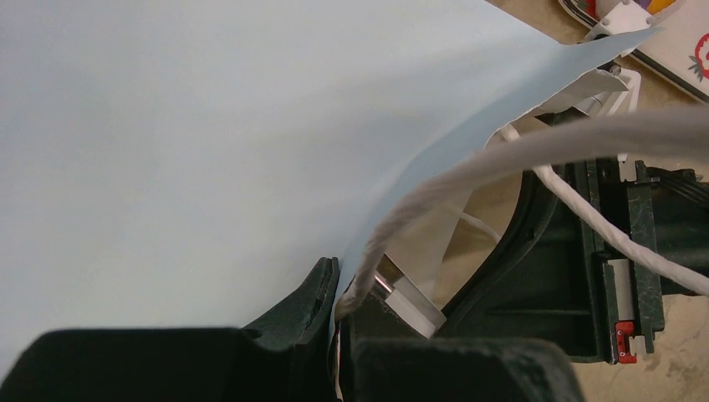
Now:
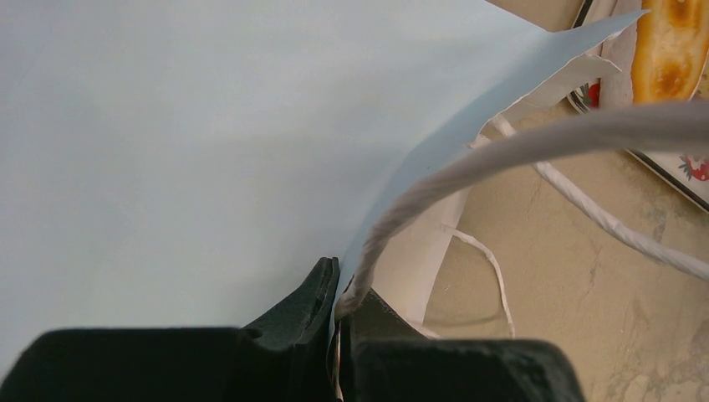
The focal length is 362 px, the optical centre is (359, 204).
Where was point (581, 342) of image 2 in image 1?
hidden
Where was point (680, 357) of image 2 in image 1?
hidden
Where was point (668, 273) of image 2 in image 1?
hidden
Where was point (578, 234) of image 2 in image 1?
hidden
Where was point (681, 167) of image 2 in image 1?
[691, 68]
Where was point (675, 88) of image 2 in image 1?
out of view
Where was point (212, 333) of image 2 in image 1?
on the gripper
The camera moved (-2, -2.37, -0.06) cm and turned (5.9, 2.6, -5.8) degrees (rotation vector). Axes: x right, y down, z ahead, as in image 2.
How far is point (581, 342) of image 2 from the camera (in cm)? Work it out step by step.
Match in image 1: hidden, so can't triangulate
Depth by eye ≈ 32.3 cm
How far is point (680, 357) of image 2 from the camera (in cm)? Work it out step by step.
Match in image 1: hidden, so can't triangulate
Depth by eye ≈ 35.4 cm
